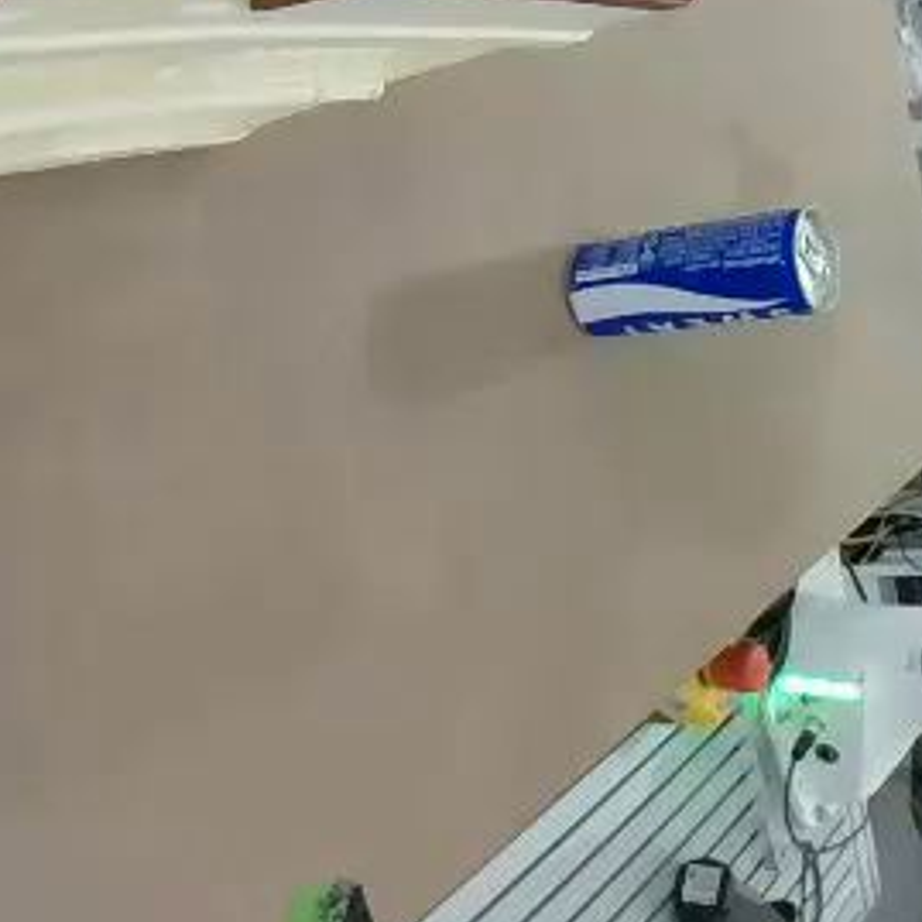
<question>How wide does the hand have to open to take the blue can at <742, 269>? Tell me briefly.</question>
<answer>The width of the blue can at <742, 269> is 4.9 cm.</answer>
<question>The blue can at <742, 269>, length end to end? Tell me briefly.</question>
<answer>The real-world length of the blue can at <742, 269> comes to approximately 13.7 cm.</answer>
